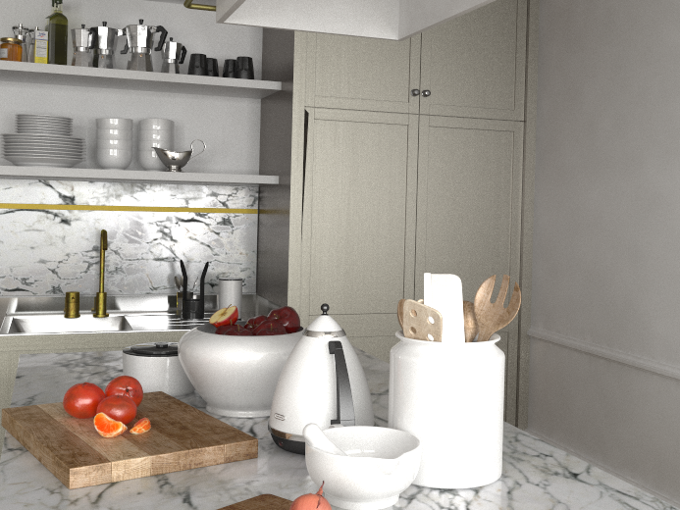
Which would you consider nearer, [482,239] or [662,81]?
[662,81]

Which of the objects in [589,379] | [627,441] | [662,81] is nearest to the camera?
[662,81]

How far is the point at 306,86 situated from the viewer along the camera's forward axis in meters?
3.29

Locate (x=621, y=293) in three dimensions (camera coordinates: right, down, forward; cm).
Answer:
(100, 14, 304)

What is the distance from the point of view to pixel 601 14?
314 centimetres

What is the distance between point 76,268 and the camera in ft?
11.7

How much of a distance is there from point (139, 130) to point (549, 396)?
1958mm

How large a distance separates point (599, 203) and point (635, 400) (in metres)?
0.72

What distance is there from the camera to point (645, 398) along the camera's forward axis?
292cm

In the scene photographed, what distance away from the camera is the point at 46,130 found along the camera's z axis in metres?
3.23

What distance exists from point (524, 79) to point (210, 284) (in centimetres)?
158

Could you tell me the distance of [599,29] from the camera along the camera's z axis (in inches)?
124

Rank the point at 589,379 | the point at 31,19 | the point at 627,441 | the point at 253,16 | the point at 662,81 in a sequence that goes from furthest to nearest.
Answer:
the point at 31,19 > the point at 589,379 > the point at 627,441 > the point at 662,81 > the point at 253,16

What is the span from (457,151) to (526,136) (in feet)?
1.02

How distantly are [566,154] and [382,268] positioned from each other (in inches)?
33.6

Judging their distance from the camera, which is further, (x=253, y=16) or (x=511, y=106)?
(x=511, y=106)

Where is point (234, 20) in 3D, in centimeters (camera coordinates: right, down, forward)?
(-21, -47, 175)

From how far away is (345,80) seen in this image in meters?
3.34

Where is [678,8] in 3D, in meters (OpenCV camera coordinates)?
(1.10, -0.80, 2.74)

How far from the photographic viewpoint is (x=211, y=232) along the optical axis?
372 centimetres

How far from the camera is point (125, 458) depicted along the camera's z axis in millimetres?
1283

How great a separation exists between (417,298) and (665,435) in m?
1.09

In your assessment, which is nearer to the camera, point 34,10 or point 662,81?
point 662,81
